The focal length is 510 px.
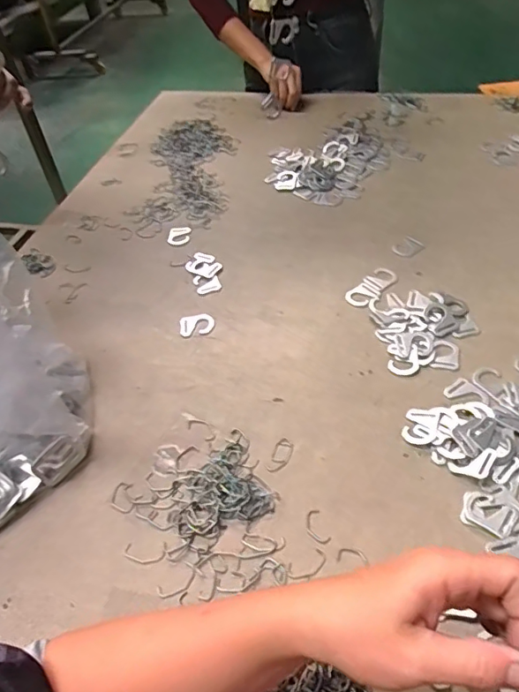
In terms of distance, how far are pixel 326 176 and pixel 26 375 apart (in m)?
0.621

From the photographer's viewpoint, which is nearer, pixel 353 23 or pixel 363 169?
pixel 363 169

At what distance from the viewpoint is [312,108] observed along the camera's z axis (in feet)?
3.869

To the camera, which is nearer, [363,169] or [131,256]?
[131,256]

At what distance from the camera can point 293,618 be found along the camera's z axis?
27.1cm

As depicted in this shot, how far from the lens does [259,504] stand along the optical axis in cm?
49.8

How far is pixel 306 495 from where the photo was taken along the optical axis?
50.3 cm

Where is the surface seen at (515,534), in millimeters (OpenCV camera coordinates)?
(229, 168, 459)

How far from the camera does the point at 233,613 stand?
289 mm

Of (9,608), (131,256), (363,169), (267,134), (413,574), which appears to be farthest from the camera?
(267,134)

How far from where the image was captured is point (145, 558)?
18.83 inches

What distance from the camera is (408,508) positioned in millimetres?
488

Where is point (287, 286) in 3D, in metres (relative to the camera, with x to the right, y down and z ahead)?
(0.040, -0.085, 0.732)

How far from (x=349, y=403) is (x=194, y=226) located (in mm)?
452

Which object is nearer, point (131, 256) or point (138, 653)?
point (138, 653)

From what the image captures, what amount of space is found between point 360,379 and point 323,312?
0.127 meters

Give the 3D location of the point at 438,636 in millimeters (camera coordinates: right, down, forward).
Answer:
(85, 138, 244)

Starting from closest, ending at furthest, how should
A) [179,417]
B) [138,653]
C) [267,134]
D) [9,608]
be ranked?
[138,653] → [9,608] → [179,417] → [267,134]

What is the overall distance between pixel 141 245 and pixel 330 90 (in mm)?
698

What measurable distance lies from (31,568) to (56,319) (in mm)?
326

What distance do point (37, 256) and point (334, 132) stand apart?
63.6 centimetres

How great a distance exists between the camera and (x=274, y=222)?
843 millimetres

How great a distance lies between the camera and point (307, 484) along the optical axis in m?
0.512
